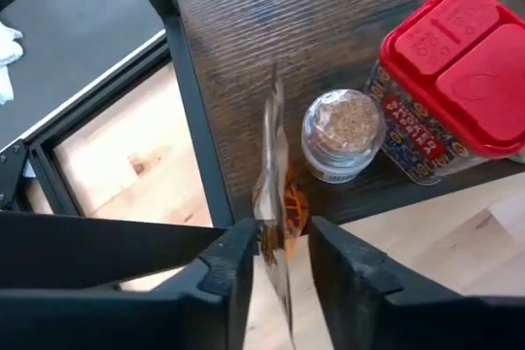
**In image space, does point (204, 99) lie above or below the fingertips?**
Point (204, 99) appears above the fingertips in the photo.

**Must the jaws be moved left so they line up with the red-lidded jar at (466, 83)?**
No.

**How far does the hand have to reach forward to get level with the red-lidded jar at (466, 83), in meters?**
0.025 meters ahead.

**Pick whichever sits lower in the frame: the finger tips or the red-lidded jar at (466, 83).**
The finger tips are lower in the frame.

